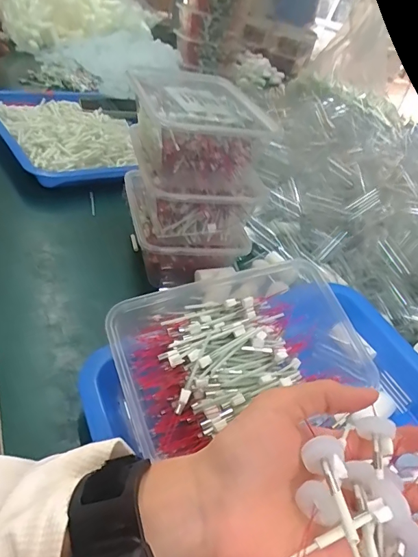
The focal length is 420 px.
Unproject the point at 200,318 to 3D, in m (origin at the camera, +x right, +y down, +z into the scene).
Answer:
(-0.006, 0.030, 0.307)

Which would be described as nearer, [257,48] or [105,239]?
[105,239]

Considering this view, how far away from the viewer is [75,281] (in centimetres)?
43.2

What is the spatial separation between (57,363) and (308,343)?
20.8 cm

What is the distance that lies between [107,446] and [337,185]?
485 millimetres

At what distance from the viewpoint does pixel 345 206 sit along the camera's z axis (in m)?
0.549

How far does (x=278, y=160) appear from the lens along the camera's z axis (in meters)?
0.630

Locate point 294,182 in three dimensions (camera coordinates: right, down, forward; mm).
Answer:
(125, -140, 603)

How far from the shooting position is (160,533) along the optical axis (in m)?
0.190

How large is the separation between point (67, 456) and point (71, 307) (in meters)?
0.194

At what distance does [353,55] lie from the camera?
107.4 centimetres

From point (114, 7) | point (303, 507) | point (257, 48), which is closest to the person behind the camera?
point (303, 507)

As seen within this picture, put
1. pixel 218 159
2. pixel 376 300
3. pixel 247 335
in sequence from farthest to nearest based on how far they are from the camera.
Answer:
pixel 376 300 → pixel 218 159 → pixel 247 335

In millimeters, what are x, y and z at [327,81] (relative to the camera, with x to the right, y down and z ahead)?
(287, -475, 1002)

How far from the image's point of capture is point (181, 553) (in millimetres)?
187

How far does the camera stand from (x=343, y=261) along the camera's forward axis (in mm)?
513

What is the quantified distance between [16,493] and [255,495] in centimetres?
12.1

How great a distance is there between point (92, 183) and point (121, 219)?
0.312ft

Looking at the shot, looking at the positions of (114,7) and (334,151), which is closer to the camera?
(334,151)

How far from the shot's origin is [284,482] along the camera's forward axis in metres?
0.205

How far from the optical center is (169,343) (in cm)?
29.2

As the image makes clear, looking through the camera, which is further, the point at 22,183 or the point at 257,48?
the point at 257,48

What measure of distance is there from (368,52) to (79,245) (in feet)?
3.294
